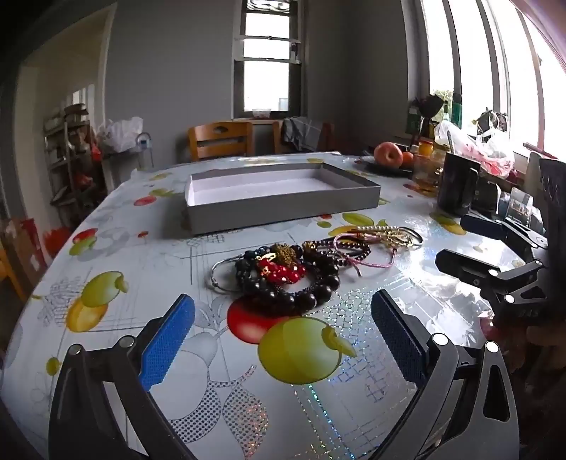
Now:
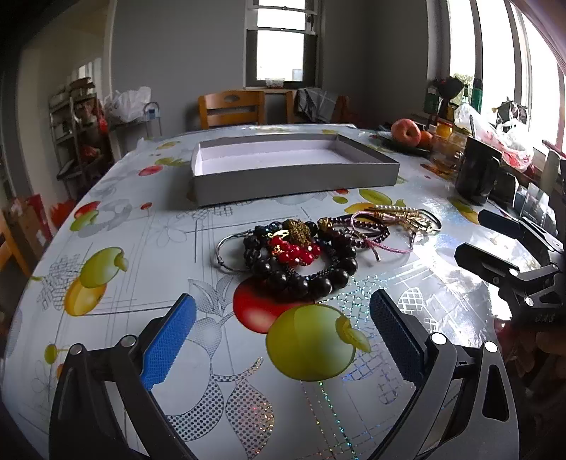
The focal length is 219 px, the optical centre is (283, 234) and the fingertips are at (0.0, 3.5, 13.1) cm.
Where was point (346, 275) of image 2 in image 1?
[329, 290]
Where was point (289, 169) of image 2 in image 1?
[276, 198]
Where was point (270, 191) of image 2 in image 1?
[259, 220]
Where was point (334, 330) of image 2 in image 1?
[320, 338]
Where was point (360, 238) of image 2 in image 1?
[342, 257]
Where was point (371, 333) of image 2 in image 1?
[356, 340]
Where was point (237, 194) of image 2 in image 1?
[228, 222]
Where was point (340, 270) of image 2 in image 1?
[324, 285]
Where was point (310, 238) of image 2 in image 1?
[295, 260]
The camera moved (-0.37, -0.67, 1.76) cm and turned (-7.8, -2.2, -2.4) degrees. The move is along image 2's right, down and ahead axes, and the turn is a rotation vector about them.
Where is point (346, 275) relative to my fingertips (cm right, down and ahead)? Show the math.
Match in image 1: (329, 290)
Lens distortion: small
Without the rotation = (329, 290) rotated by (7.8, 2.2, 2.4) degrees = (335, 261)
Shift in y = 261 - 275 = -14 px
Pixels from centre = 261 - 234 = 27 px
Depth = (focal length × move down - pixels from centre × move ahead) / shift = (219 × (-0.67) - 27 × 1.76) / (-14) = (-146.73 - 47.52) / (-14) = -194.25 / (-14) = 13.9 cm
Right of the camera ≈ 4.2 cm
Down from the camera ≈ 2.7 cm
Offset = (right, down, depth) - fingertips = (4.2, 2.7, 13.9) - (0.0, 3.5, 13.1) = (4.2, -0.8, 0.8) cm
Would closing now pinch that exact spot? maybe
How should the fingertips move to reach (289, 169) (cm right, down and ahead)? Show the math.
Match in image 1: (276, 198)
Lens distortion: small
Without the rotation = (276, 198) rotated by (7.8, 2.2, 2.4) degrees = (287, 166)
Shift in y = 166 - 169 = -3 px, too small to triangulate
Depth ≈ 23.9 cm
Right of the camera ≈ 0.7 cm
Down from the camera ≈ -7.3 cm
Offset = (right, down, depth) - fingertips = (0.7, -7.3, 23.9) - (0.0, 3.5, 13.1) = (0.7, -10.8, 10.8) cm
Would closing now pinch that exact spot? no
